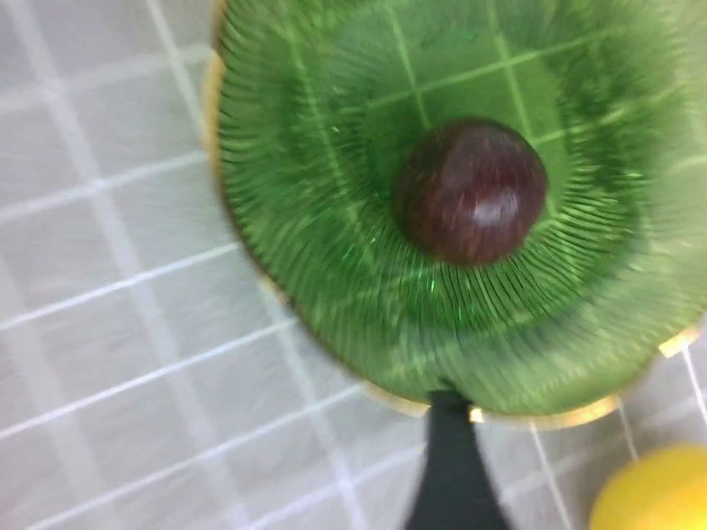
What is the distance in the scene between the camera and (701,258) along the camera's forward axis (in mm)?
321

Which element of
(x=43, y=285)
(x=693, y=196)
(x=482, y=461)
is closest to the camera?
(x=482, y=461)

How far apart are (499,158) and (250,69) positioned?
10.0 cm

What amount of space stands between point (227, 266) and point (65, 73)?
0.100 meters

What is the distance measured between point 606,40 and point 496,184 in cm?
13.1

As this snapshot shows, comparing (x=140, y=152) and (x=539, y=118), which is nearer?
(x=140, y=152)

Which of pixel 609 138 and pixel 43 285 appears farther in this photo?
pixel 609 138

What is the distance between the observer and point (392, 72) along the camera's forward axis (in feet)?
1.014

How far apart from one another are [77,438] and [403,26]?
22.9 cm

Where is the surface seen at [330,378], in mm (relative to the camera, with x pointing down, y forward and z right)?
(53, 306, -11)

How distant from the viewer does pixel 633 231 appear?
334mm

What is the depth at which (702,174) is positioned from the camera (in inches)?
12.78

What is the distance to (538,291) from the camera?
0.325m

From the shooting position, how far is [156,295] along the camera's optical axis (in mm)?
281

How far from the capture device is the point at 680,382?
1.203ft

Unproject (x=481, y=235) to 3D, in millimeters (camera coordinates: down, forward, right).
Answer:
(-11, 255, 49)

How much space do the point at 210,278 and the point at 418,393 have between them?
0.335 feet

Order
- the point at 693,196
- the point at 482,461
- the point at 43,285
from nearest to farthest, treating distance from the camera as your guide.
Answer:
the point at 482,461, the point at 43,285, the point at 693,196

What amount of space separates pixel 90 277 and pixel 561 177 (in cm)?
22.9

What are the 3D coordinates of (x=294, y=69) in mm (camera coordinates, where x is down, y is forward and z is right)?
(-83, 282, -25)

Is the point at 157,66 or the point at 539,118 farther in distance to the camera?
the point at 539,118

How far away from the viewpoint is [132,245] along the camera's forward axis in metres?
0.277

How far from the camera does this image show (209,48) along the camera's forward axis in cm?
28.4
